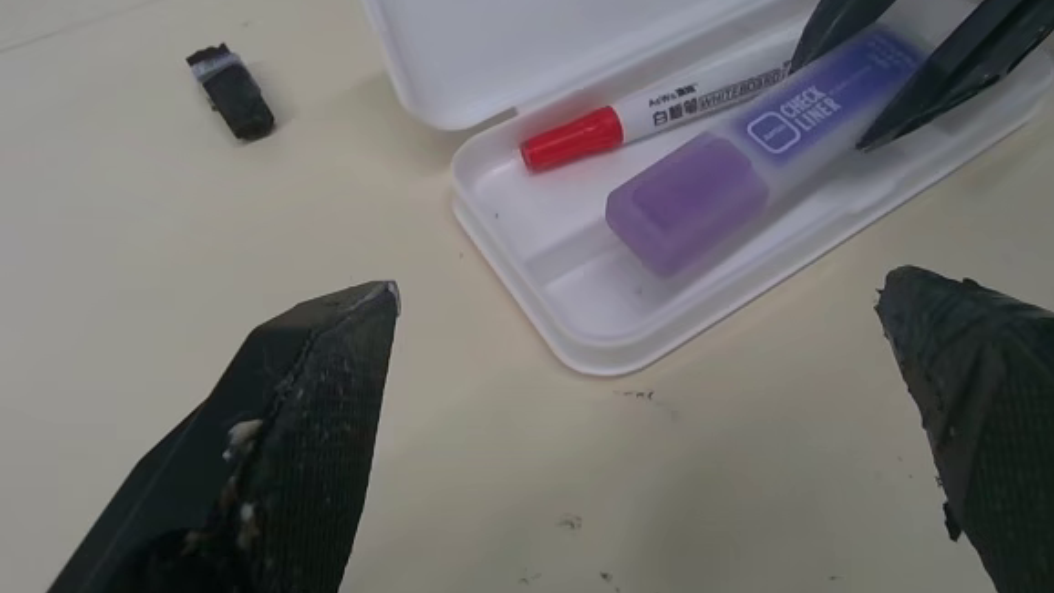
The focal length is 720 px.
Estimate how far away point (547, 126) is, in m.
0.23
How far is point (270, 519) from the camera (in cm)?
6.2
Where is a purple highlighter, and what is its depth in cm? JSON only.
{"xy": [723, 179], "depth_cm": 19.4}
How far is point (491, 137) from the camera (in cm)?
22.7
